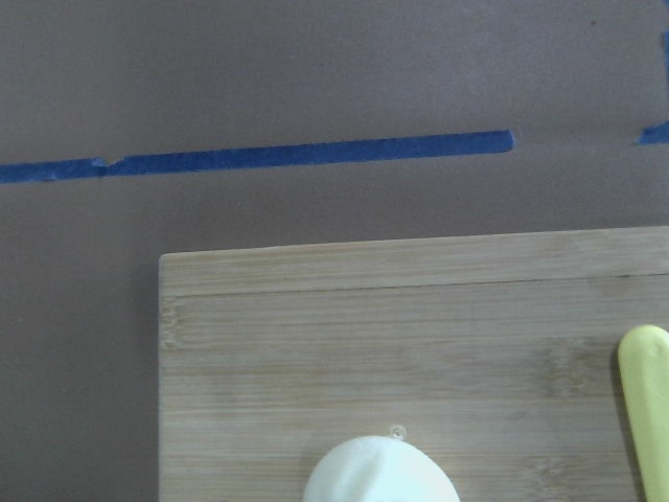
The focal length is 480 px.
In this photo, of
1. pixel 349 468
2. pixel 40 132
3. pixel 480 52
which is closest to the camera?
pixel 349 468

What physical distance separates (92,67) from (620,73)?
10.08 inches

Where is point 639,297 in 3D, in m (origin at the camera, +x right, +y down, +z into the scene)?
(0.120, 0.019, 0.191)

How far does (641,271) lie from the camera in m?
0.192

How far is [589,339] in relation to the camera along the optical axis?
19.2 centimetres

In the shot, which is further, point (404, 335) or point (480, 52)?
point (480, 52)

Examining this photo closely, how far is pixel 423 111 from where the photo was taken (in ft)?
0.742

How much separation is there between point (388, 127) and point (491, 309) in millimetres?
96

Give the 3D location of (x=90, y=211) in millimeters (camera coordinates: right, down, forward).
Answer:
(-123, -19, 241)

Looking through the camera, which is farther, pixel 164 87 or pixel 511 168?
pixel 164 87

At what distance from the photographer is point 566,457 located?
7.43 inches

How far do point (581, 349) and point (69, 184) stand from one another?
0.817 ft

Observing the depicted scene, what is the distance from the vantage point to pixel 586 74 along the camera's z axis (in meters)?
0.219

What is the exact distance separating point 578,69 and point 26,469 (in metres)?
0.322

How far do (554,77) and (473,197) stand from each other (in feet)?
0.217

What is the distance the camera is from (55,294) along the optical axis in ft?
0.786

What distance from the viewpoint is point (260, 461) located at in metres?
0.203

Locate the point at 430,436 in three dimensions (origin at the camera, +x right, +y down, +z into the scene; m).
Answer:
(0.038, 0.076, 0.196)

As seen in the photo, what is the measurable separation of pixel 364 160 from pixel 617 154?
0.112 meters

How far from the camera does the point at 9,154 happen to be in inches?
9.83

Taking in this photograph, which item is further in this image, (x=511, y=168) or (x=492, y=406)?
(x=511, y=168)

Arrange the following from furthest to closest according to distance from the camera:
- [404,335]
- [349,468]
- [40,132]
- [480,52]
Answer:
1. [40,132]
2. [480,52]
3. [404,335]
4. [349,468]

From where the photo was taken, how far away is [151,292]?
0.766 feet
